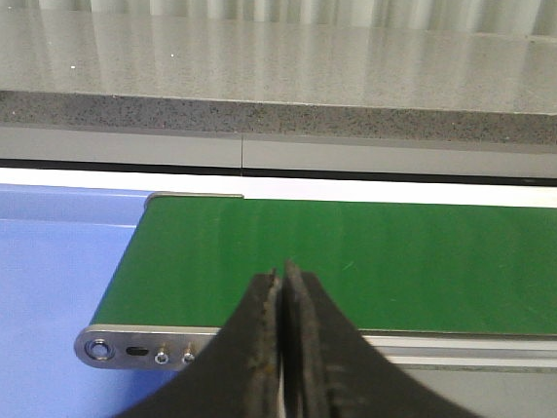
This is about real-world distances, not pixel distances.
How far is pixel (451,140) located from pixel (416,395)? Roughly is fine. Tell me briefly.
Somewhere around 541mm.

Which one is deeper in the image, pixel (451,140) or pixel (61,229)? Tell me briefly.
Pixel (451,140) is further.

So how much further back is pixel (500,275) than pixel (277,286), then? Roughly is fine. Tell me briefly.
Close to 204mm.

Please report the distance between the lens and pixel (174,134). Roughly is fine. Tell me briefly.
Roughly 567mm.

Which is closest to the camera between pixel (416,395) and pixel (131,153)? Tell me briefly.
Pixel (416,395) is closest.

